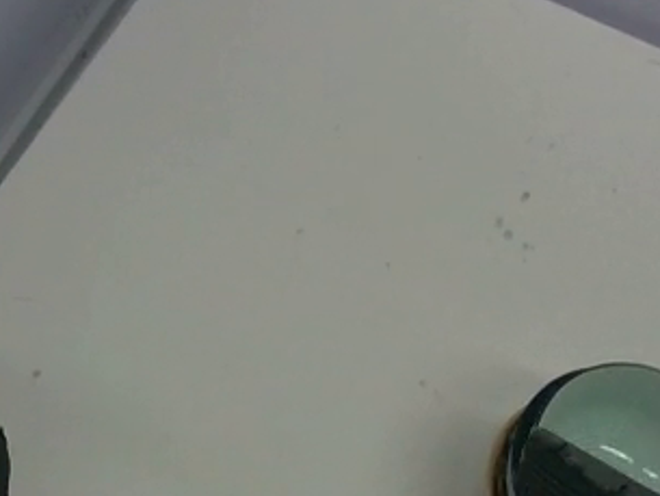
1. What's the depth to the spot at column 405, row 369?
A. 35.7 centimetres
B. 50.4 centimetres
B
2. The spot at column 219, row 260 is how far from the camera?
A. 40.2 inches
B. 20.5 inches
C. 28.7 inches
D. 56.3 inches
B
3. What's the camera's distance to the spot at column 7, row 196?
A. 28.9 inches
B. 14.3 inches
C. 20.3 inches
C
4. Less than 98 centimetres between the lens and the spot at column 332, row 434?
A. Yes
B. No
A
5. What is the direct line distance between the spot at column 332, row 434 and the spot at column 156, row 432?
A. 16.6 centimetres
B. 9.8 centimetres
B
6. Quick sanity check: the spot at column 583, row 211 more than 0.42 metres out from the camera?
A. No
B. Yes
B
